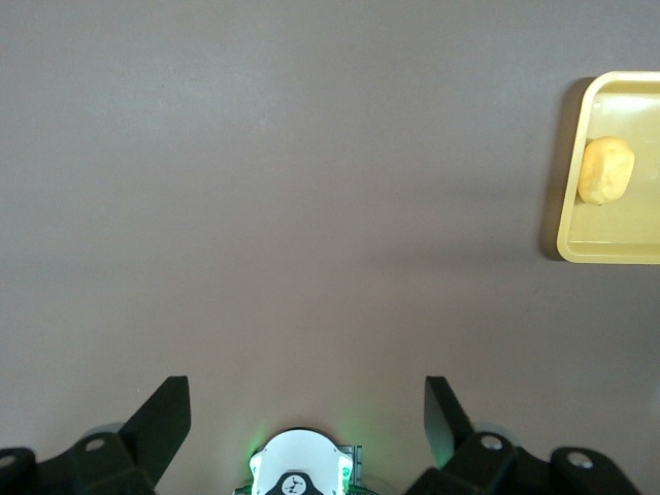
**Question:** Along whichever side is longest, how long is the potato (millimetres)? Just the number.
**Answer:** 91

